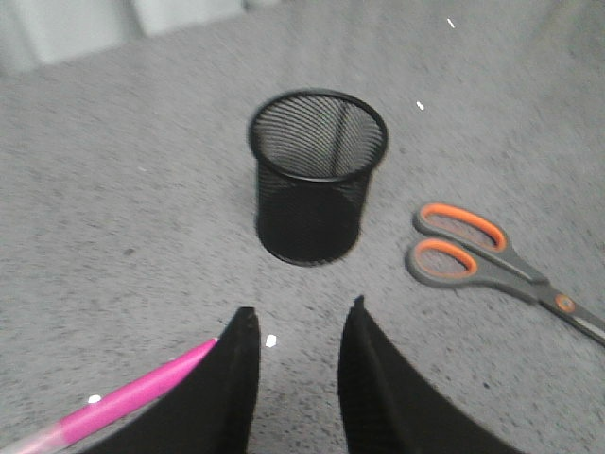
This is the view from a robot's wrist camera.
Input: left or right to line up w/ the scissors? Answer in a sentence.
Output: The lateral correction needed for the scissors is to the right.
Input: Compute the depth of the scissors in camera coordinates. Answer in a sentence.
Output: The scissors lies at roughly 33.9 centimetres from the camera.
